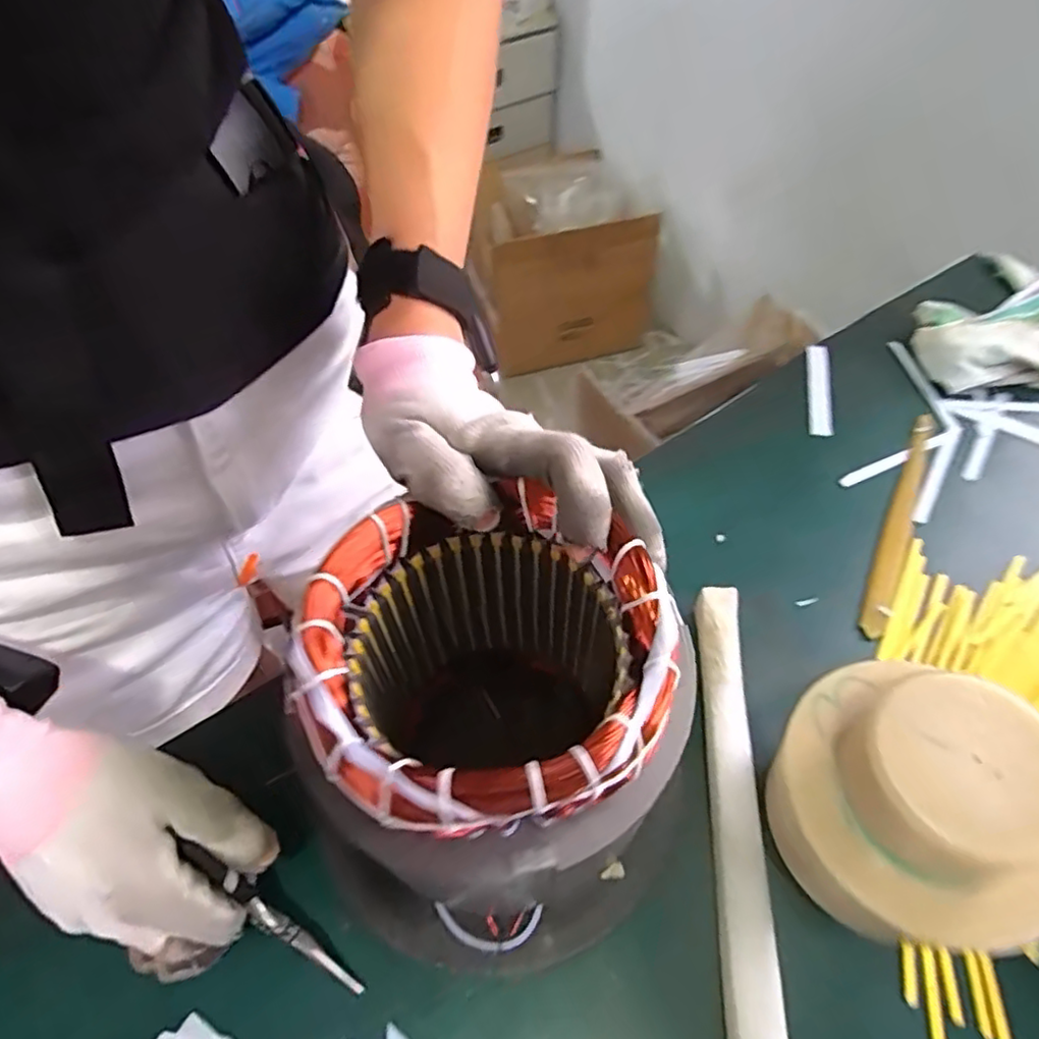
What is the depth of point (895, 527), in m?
0.455
